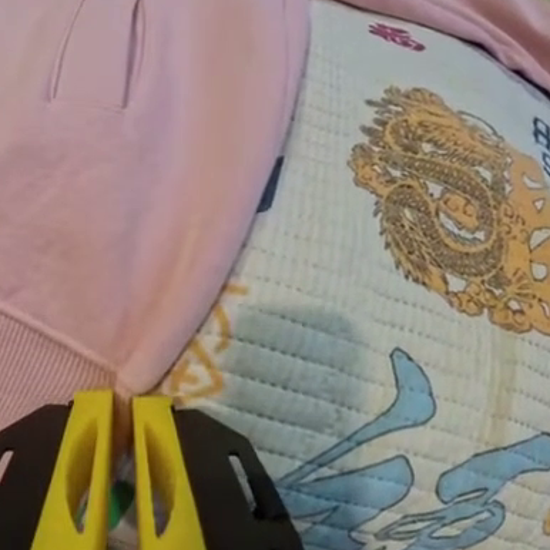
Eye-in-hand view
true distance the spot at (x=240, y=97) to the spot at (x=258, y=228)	72 mm
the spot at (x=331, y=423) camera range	174 mm
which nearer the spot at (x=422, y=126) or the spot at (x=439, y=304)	The spot at (x=439, y=304)
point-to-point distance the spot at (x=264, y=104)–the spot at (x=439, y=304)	128 mm
